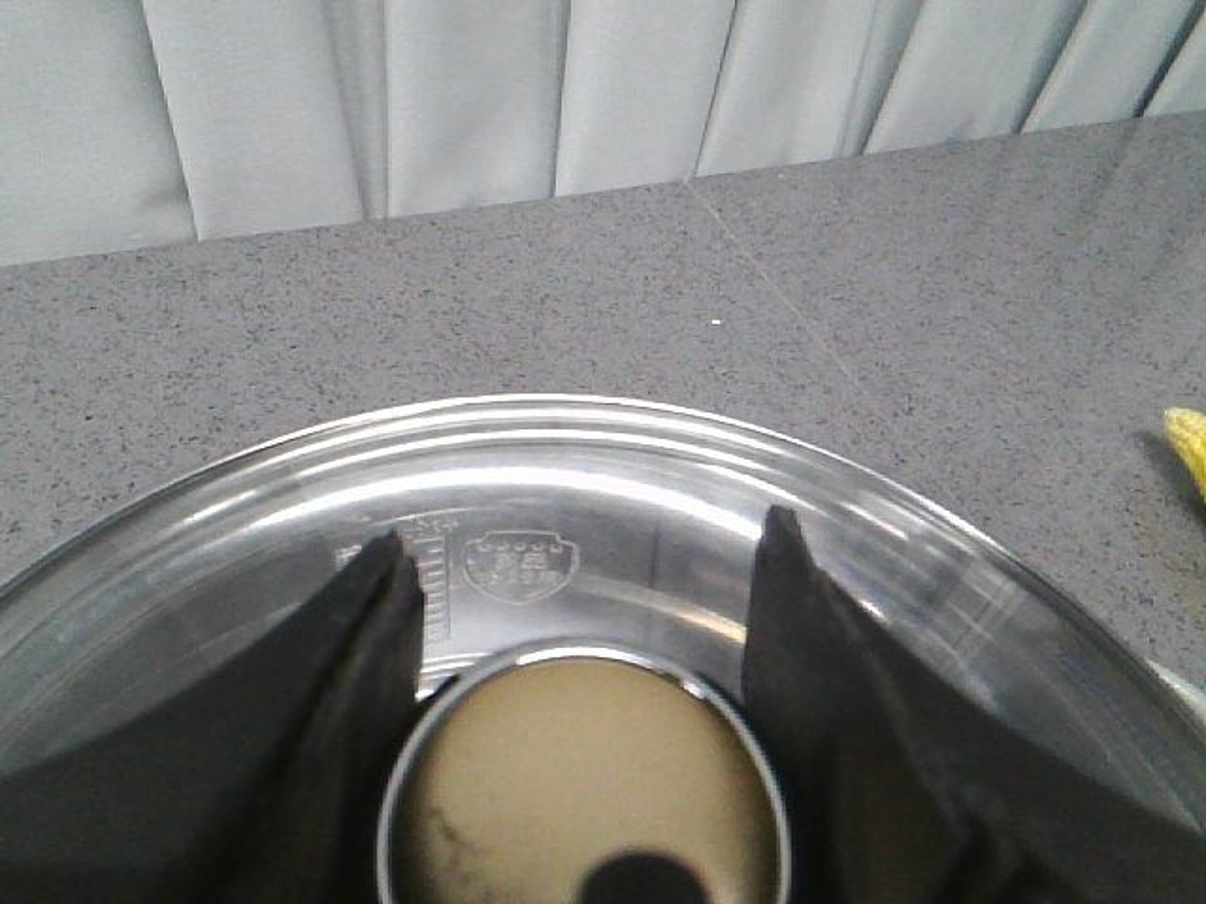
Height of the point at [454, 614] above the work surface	10.0 cm
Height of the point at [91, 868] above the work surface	22.3 cm
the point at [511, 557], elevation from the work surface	11.1 cm
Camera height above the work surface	28.6 cm
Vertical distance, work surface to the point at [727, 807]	19.6 cm
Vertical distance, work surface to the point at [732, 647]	10.6 cm
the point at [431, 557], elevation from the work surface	11.3 cm
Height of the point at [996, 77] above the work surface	4.4 cm
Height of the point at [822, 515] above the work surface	13.5 cm
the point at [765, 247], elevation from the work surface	0.0 cm
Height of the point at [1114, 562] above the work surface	0.0 cm
